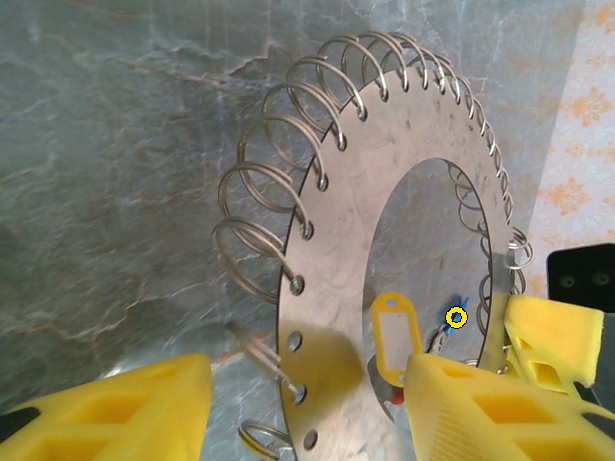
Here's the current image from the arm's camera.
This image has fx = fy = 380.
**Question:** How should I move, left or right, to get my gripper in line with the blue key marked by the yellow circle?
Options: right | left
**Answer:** right

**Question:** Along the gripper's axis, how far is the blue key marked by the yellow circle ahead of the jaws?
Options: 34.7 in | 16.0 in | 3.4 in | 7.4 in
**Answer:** 7.4 in

